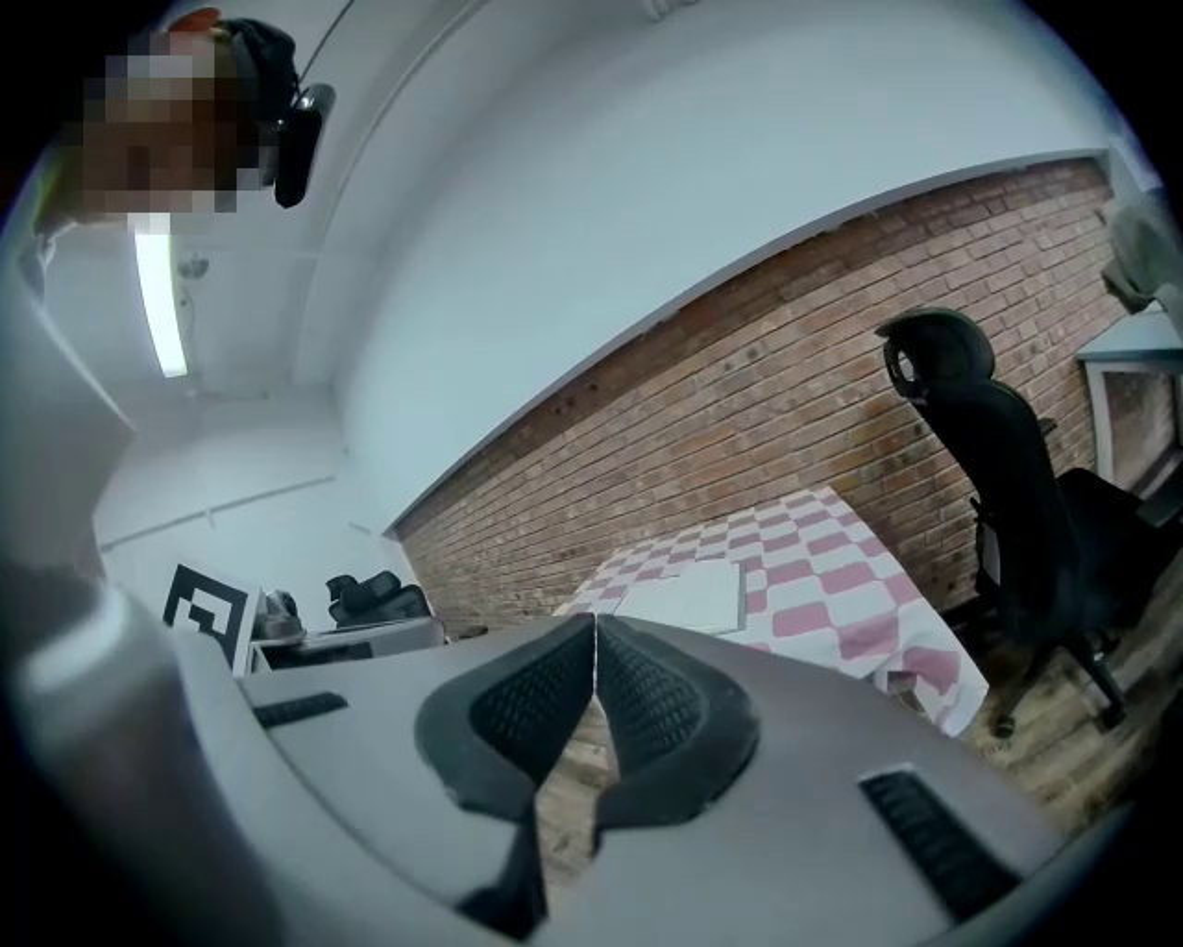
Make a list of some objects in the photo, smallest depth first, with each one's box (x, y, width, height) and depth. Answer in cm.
white flat box: [614, 560, 129, 74]; 50.0 cm
black office chair: [327, 570, 104, 61]; 129.7 cm

